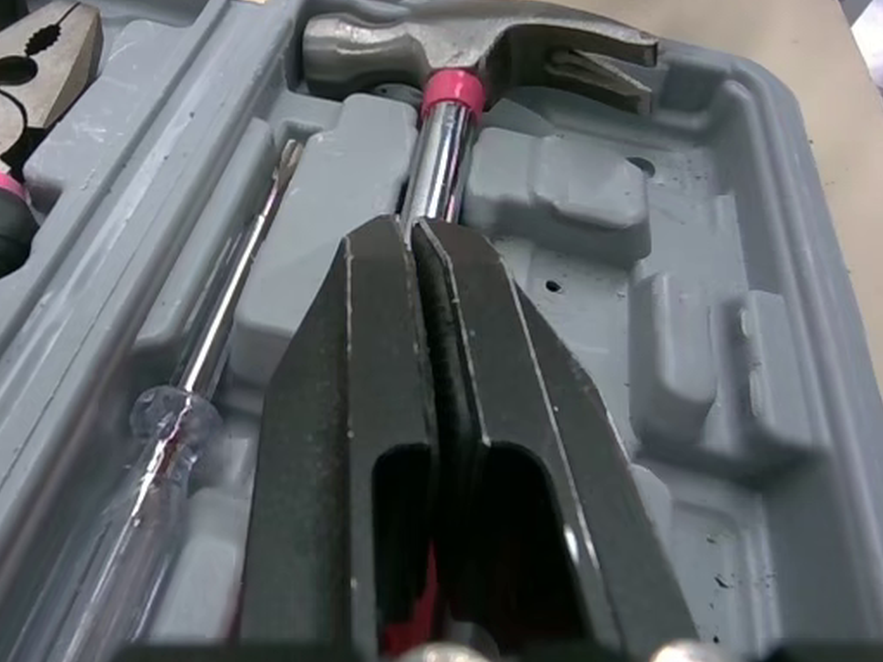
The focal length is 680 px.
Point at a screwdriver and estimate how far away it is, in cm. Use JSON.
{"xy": [177, 420], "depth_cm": 10.0}
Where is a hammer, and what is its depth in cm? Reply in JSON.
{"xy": [465, 52], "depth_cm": 14.5}
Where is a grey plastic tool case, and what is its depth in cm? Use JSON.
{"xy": [669, 239], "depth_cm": 13.3}
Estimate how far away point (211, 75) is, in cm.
13.6
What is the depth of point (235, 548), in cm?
8.9
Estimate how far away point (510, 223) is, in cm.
12.8
